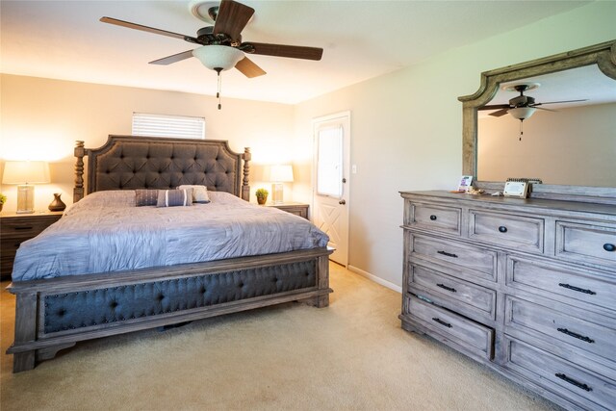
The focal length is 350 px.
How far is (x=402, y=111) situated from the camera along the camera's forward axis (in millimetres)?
3609

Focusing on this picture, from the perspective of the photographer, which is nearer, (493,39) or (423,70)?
(493,39)

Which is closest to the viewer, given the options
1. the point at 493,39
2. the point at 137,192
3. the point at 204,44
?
the point at 204,44

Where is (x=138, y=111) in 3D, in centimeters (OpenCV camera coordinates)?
(-229, -127, 467)

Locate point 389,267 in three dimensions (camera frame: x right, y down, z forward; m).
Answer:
(0.89, 0.68, 3.80)

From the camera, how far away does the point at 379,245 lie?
156 inches

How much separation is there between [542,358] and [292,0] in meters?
2.60

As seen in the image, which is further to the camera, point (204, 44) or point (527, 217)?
point (204, 44)

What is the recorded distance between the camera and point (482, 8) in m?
2.29

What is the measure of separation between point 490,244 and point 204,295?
2051 mm

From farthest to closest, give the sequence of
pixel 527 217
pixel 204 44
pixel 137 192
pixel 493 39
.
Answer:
pixel 137 192
pixel 493 39
pixel 204 44
pixel 527 217

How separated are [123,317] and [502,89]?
3.28 metres

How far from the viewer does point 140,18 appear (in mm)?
2555

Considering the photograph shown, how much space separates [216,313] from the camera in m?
2.68

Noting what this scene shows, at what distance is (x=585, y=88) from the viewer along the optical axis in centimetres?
225

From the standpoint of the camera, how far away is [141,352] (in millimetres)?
2371

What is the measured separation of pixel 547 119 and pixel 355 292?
226cm

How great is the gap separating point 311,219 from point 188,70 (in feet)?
8.80

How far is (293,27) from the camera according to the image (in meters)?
2.66

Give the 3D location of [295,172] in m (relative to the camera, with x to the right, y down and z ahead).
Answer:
(-0.22, -0.55, 5.77)

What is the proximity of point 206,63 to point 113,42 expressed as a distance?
4.34 feet

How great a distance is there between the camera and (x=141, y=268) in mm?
2453

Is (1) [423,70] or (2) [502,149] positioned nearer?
(2) [502,149]
